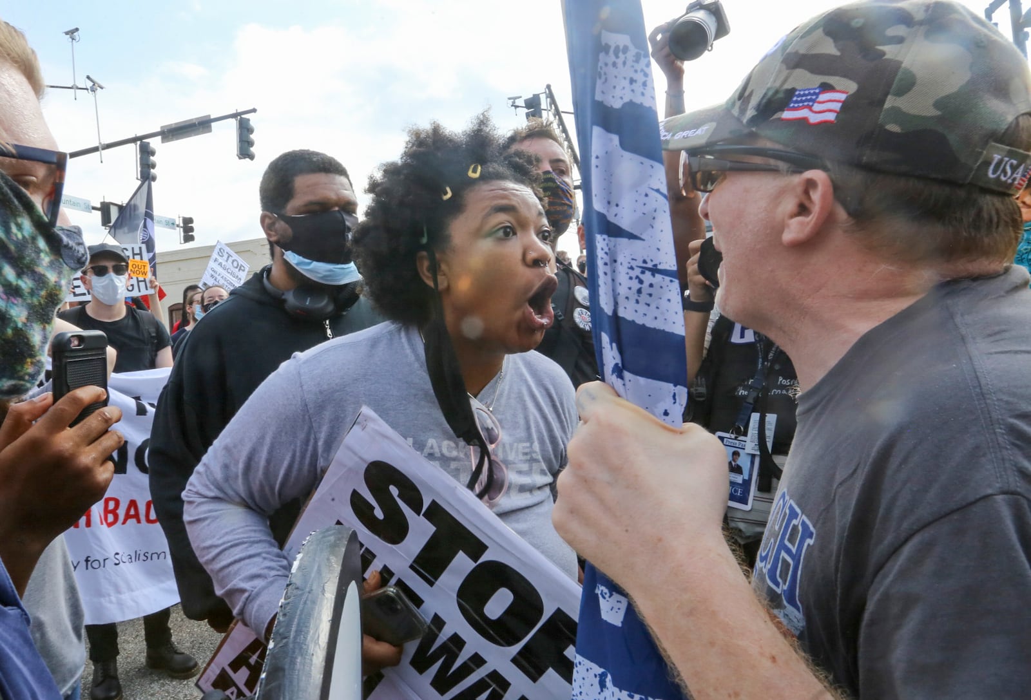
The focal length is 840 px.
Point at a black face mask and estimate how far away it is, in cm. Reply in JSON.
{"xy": [321, 235], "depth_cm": 149.5}
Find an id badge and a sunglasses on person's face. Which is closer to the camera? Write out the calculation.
Id badge: at (740, 471), depth ≈ 138.4 cm
Sunglasses on person's face: at (719, 164), depth ≈ 79.2 cm
Depths: 79.2 < 138.4
Closer to the camera: sunglasses on person's face
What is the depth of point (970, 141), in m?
0.696
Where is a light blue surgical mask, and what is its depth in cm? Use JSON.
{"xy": [323, 270], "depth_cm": 145.3}
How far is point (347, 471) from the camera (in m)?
0.937
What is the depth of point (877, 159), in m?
0.711
